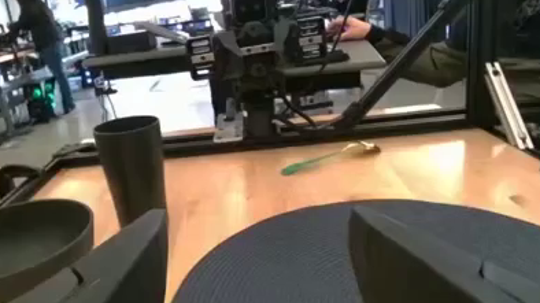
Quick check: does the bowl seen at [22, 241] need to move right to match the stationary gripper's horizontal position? Yes
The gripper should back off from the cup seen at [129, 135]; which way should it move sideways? Right
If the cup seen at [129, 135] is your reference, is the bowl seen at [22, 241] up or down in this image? Down
